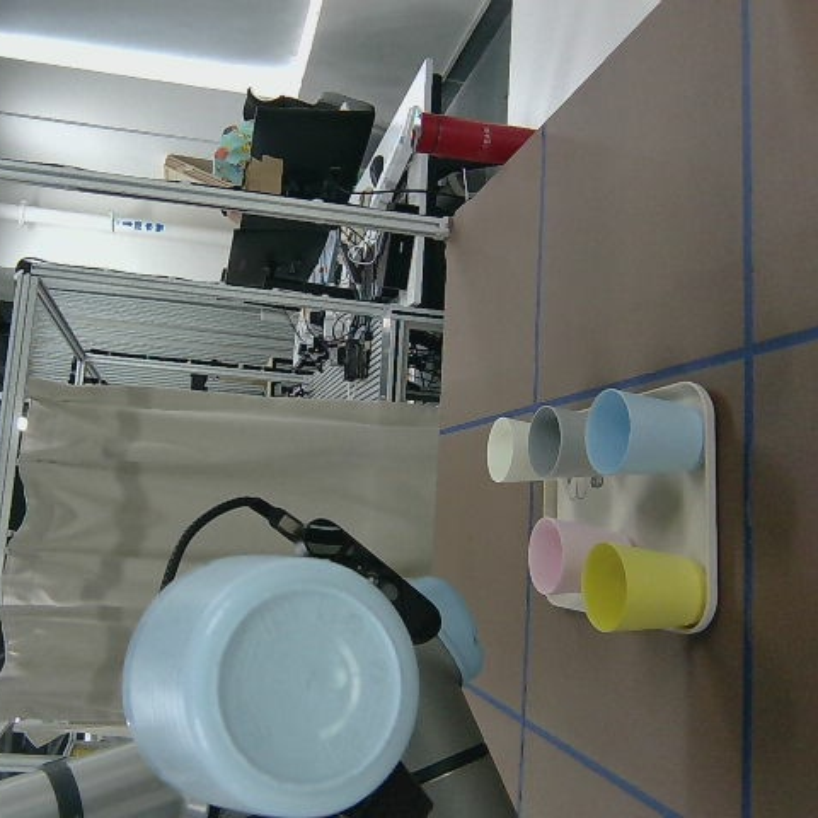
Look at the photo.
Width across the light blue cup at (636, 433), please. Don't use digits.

Seven centimetres.

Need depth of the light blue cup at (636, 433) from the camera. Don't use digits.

Sixty-six centimetres.

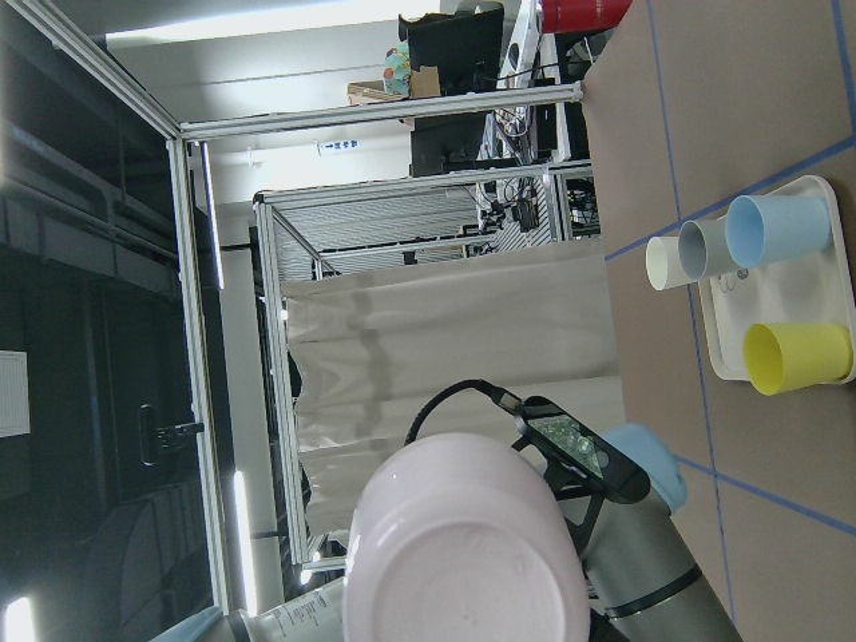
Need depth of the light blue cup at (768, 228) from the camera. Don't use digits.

Sixty-one centimetres.

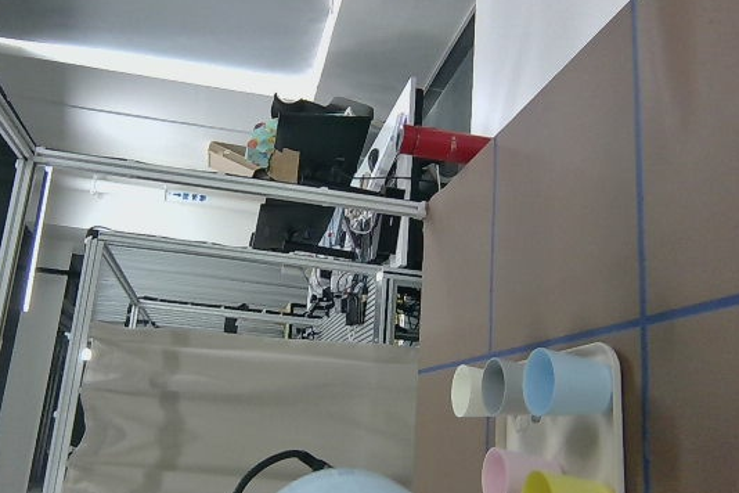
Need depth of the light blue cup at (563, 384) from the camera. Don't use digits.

Sixty-nine centimetres.

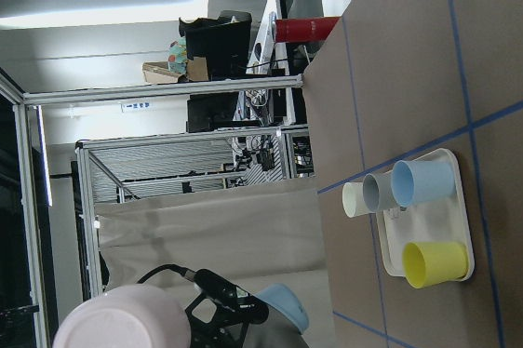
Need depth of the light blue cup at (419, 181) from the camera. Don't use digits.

Sixty-seven centimetres.

